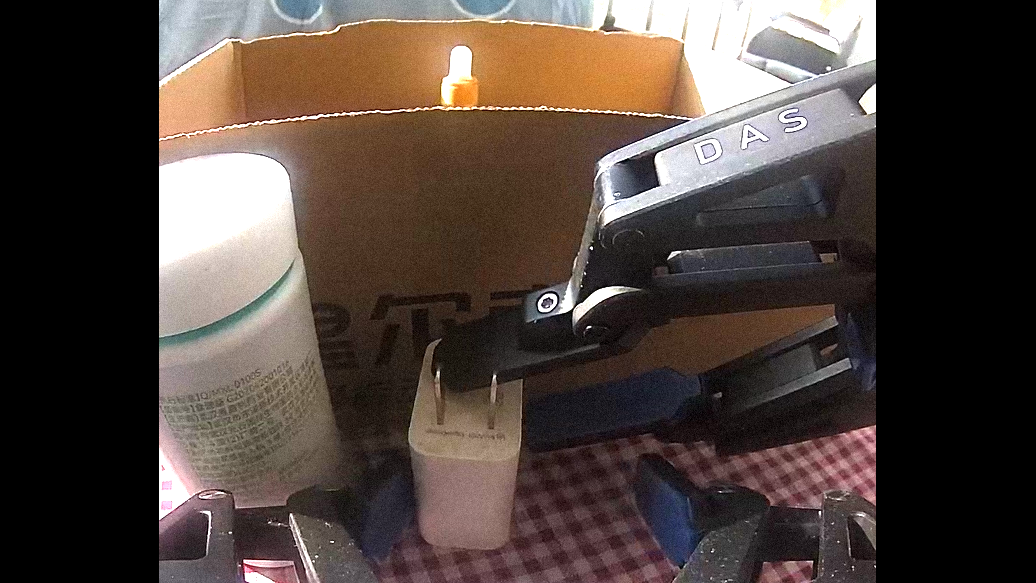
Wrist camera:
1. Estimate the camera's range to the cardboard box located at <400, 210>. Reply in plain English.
From the lens, the cardboard box located at <400, 210> is about 13.2 centimeters away.
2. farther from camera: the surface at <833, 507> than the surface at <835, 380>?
no
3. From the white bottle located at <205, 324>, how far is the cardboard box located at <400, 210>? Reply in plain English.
The 3D distance between the white bottle located at <205, 324> and the cardboard box located at <400, 210> comes to 6.0 centimeters.
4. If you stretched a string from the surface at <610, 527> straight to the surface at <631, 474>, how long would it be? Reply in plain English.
The distance of the surface at <610, 527> from the surface at <631, 474> is about 2.2 centimeters.
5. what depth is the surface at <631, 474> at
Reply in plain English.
In camera coordinates, the surface at <631, 474> has a depth of 16.7 centimeters.
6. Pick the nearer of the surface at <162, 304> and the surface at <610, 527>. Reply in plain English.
Depth-wise, of the surface at <162, 304> and the surface at <610, 527>, the nearer is the surface at <162, 304>.
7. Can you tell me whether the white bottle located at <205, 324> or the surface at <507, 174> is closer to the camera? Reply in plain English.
Of the white bottle located at <205, 324> and the surface at <507, 174>, the one in front from the camera's view is the white bottle located at <205, 324>.
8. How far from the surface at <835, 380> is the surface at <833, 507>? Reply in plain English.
Taking depth into account, the surface at <833, 507> and the surface at <835, 380> are 5.2 centimeters apart.
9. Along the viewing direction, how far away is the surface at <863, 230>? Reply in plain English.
The camera is separated from the surface at <863, 230> by 9.0 centimeters.
